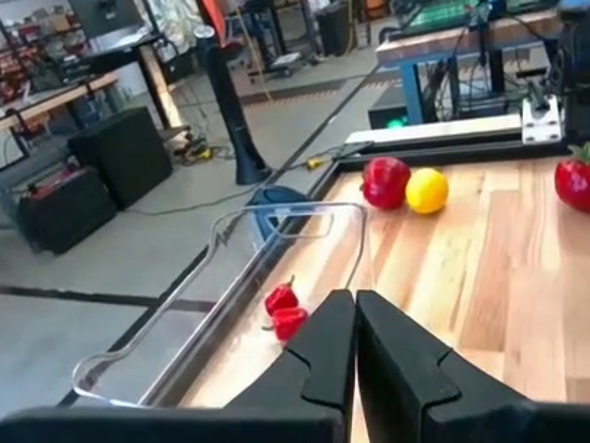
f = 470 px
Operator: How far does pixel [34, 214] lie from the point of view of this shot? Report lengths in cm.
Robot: The depth is 302.6cm.
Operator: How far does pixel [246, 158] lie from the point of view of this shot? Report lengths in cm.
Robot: The depth is 330.7cm.
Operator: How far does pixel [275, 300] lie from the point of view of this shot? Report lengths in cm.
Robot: The depth is 48.9cm.
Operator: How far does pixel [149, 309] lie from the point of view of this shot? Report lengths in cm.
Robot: The depth is 222.4cm.
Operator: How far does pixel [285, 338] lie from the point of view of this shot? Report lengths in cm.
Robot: The depth is 45.9cm.
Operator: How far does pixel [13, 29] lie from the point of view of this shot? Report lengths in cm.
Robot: The depth is 375.2cm.
